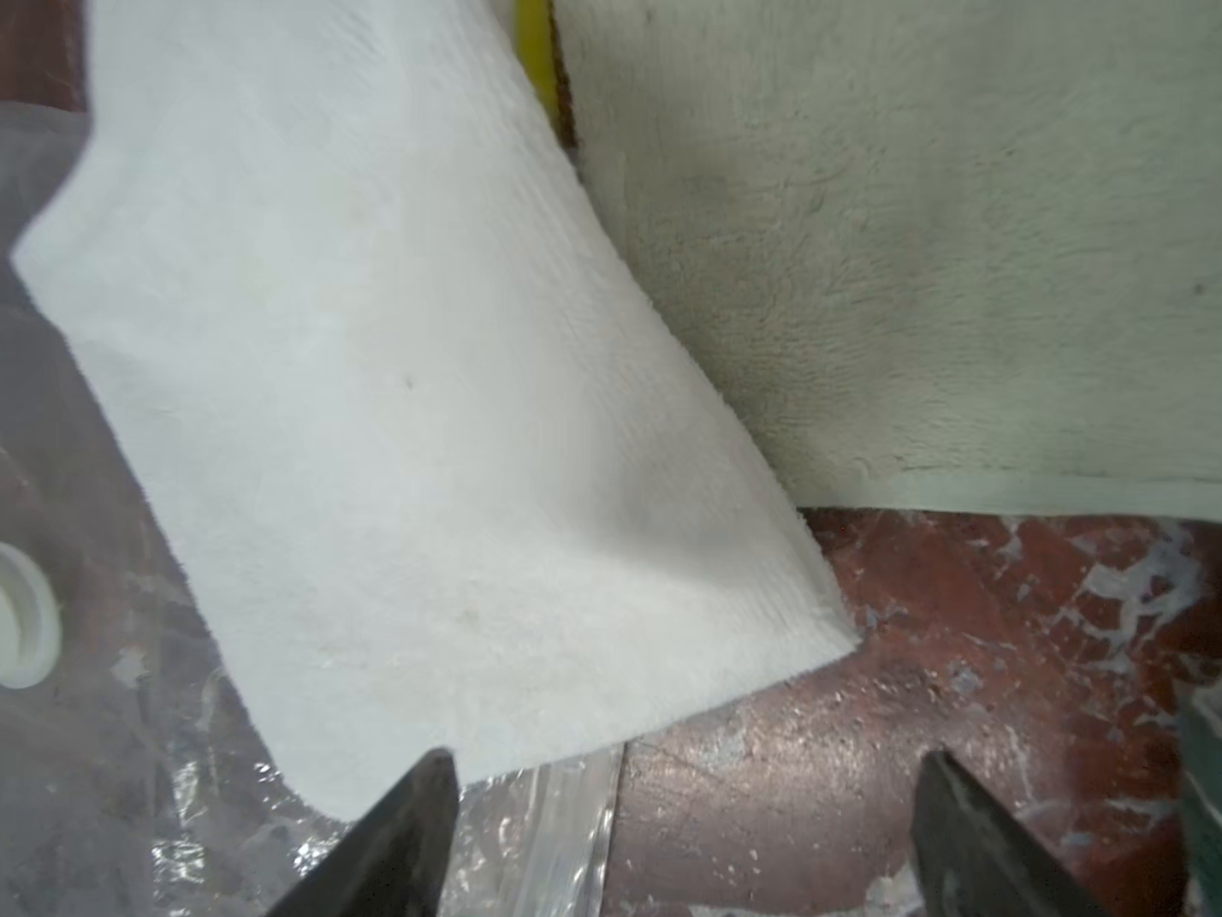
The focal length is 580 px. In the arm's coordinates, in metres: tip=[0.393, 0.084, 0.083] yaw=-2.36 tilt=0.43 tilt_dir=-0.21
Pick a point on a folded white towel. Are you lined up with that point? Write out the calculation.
Folded white towel: pixel (413, 392)
Where the gripper would land: (730, 664)
Gap right in the picture ~ -0.071 m
Gap up in the picture ~ 0.058 m
Picture right, in the arm's axes = (cos(yaw), sin(yaw)) = (cos(-2.36), sin(-2.36)) = (-0.710, -0.704)
Picture up, in the arm's axes = (-sin(yaw), cos(yaw)) = (0.704, -0.710)
Move = gap right * picture right + gap up * picture up = -0.071 * (-0.710, -0.704) + 0.058 * (0.704, -0.710) = (0.091, 0.009) m
Target = tip + move = (0.393, 0.084) + (0.091, 0.009) = (0.484, 0.093) m
Length of the move = sqrt(0.091**2 + 0.009**2) = 0.091 m
Lined up (within 0.02 m)? 0.091 >= 0.02, so no
